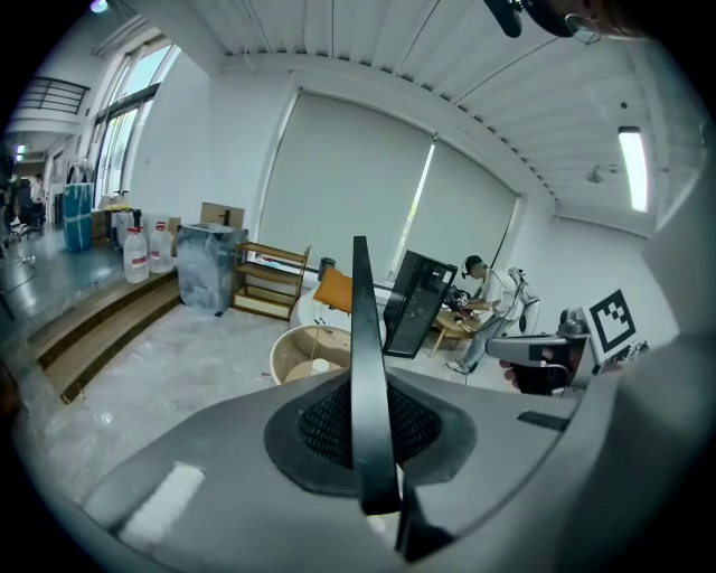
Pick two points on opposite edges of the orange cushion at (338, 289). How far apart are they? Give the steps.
Actual size: about 34.3 cm
Edges: (331, 305), (344, 276)
Apparent size = sqrt((344 - 331)^2 + (305 - 276)^2) = 32 px
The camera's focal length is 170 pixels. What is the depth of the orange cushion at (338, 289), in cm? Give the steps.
Depth = focal length * actual size / apparent size = 170 * 34.3 / 32 = 182.2 cm
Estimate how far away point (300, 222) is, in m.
1.820
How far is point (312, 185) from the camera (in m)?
1.687
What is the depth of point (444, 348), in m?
2.045
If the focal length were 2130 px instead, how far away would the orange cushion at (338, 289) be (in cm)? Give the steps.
Depth = focal length * actual size / apparent size = 2130 * 34.3 / 32 = 2283.1 cm
